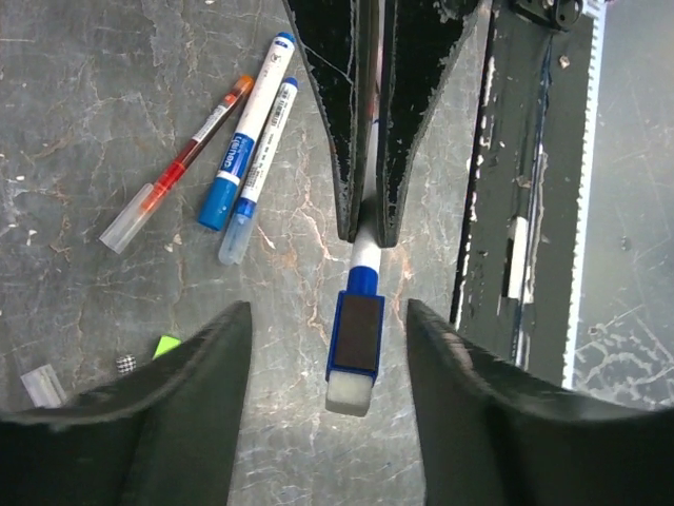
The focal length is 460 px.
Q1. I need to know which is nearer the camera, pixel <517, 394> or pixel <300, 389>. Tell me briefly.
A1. The closer one is pixel <517, 394>.

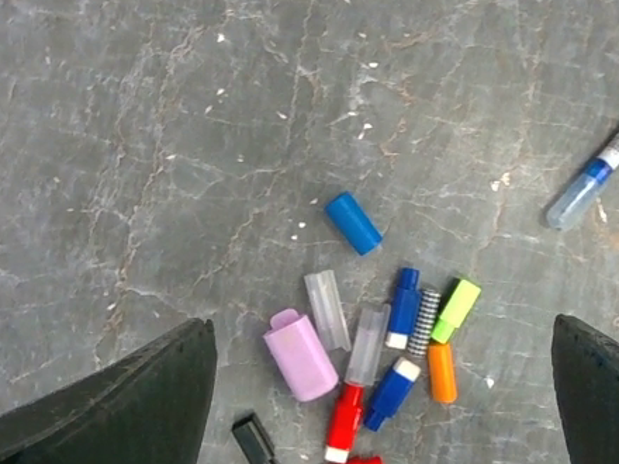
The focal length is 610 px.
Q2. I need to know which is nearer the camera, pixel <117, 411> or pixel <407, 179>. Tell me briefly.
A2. The closer one is pixel <117, 411>.

